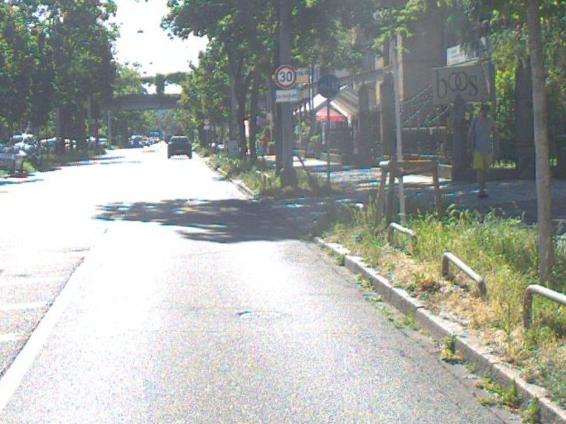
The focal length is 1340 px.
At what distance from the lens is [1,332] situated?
32.5 feet

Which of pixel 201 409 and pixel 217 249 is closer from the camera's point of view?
pixel 201 409

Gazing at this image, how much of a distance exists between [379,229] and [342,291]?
4.81m

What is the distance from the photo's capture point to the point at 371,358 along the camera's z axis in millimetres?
8981

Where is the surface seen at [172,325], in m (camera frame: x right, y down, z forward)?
(-0.84, 0.83, 10.22)

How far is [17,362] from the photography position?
8732mm

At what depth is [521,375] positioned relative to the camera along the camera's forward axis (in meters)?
8.06

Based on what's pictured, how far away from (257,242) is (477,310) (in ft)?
27.0

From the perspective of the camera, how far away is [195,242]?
18.2 metres

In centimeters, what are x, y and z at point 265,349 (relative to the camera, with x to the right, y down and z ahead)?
(-12, 90, 924)

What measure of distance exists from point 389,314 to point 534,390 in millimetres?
3645

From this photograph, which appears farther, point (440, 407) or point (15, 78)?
point (15, 78)

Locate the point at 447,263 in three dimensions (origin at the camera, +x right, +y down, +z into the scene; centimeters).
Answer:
(150, 45, 1240)

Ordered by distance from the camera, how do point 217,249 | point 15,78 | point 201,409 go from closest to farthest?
point 201,409 < point 217,249 < point 15,78

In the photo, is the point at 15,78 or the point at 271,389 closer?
the point at 271,389

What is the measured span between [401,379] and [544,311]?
155cm

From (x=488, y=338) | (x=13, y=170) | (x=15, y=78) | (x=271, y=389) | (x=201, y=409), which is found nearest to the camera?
(x=201, y=409)

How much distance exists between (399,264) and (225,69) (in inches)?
2037

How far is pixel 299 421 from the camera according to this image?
23.1 feet

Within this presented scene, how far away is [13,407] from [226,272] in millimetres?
7017

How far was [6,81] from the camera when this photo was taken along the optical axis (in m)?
63.1

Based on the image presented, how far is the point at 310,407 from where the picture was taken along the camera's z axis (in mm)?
7466

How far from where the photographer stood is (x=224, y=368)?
846cm
